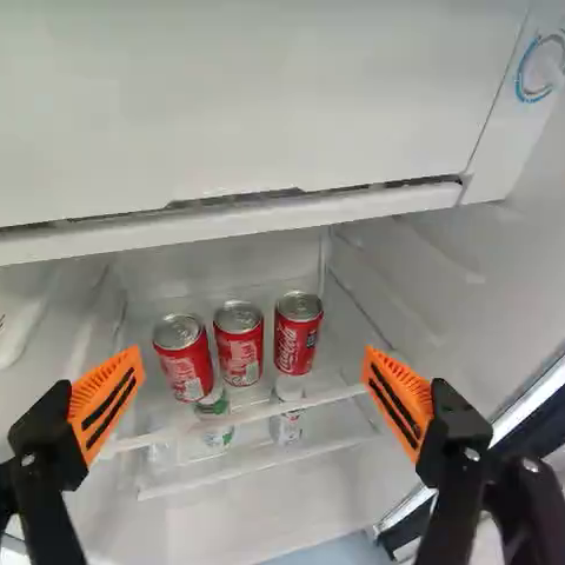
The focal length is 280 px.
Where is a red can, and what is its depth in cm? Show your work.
Pixel: (297, 308)
Opposite edges: (275, 331), (317, 334)
Span in pixels = sqrt((317 - 275)^2 + (334 - 331)^2) = 42 px
Physical span ≈ 4.8 cm
Depth = focal length * physical span / span in pixels = 280 * 4.8 / 42 = 32.0 cm
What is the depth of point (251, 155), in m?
0.15
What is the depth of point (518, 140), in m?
0.19
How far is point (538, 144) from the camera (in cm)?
19.1
